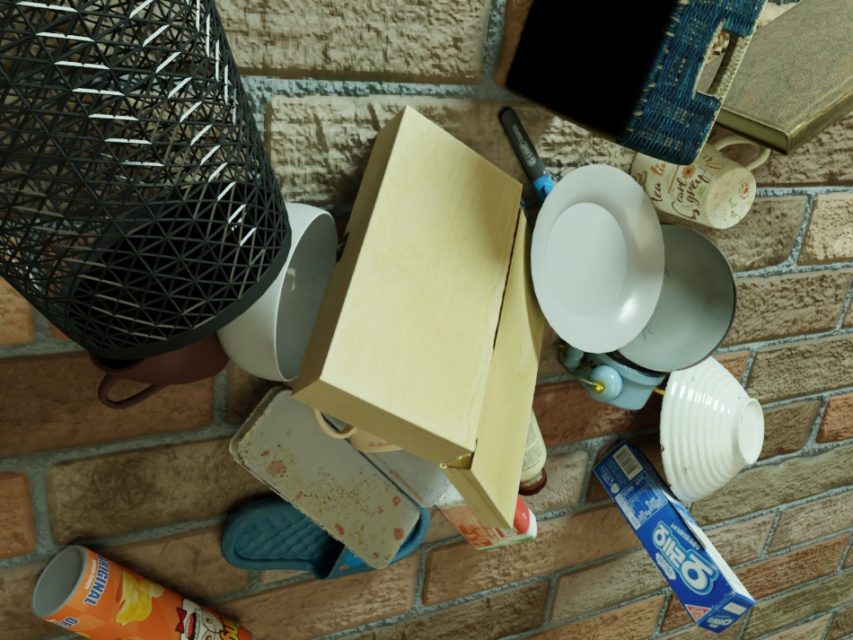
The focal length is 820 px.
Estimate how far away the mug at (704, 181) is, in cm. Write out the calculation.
Edge pixels: (633, 159), (767, 159)
Actual span ~ 12.8 cm
Apparent span = 767 - 633 = 134 px
Depth = focal length * actual span / apparent span = 820 * 12.8 / 134 = 78.3 cm
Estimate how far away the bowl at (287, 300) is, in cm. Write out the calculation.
Edge pixels: (309, 204), (252, 375)
Actual span ~ 13.7 cm
Apparent span = sqrt((309 - 252)**2 + (375 - 204)**2) = 180 px
Depth = focal length * actual span / apparent span = 820 * 13.7 / 180 = 62.4 cm
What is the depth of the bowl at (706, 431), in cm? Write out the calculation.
Edge pixels: (709, 357), (709, 495)
Actual span ~ 15.7 cm
Apparent span = 495 - 357 = 138 px
Depth = focal length * actual span / apparent span = 820 * 15.7 / 138 = 93.3 cm
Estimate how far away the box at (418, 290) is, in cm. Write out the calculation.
Edge pixels: (407, 107), (511, 526)
Actual span ~ 34.3 cm
Apparent span = sqrt((511 - 407)**2 + (526 - 107)**2) = 432 px
Depth = focal length * actual span / apparent span = 820 * 34.3 / 432 = 65.1 cm
